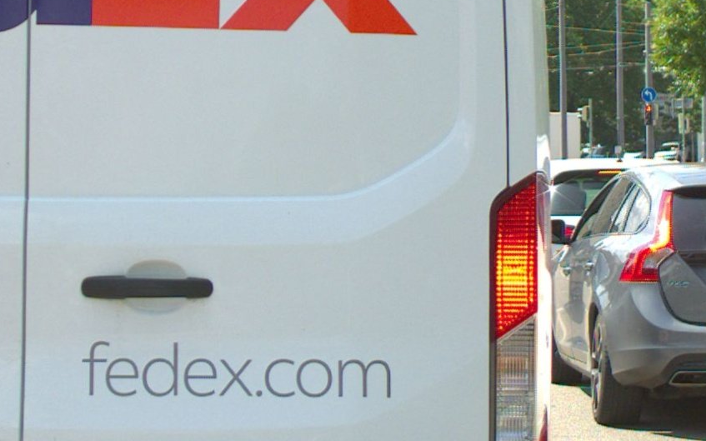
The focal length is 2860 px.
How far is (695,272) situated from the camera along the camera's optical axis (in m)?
15.0

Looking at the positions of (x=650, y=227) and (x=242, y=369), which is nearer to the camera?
(x=242, y=369)

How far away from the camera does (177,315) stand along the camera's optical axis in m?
5.10

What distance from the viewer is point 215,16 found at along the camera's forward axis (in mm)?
5215

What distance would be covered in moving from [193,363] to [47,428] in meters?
0.29

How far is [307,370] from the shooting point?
5.16m

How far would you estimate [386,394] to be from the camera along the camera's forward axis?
519 centimetres

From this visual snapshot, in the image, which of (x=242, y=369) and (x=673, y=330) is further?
(x=673, y=330)

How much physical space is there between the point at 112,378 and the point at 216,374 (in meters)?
0.19

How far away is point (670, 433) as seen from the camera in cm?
1563

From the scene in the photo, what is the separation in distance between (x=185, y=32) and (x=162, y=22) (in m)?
0.05

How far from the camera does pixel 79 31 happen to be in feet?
16.9

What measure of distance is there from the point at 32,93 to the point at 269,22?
1.47ft

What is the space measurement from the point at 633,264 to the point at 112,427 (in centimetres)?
1054

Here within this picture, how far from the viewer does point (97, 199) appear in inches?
203

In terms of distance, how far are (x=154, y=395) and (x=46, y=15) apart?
714mm

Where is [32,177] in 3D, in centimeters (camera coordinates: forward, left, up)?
(516, 58, 8)

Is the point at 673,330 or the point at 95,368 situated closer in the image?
the point at 95,368

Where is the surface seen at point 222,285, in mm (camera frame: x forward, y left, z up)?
(5127, 235, -116)

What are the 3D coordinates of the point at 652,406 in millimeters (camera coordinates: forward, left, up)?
(15667, -1630, -1006)

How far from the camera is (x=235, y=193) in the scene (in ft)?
17.1
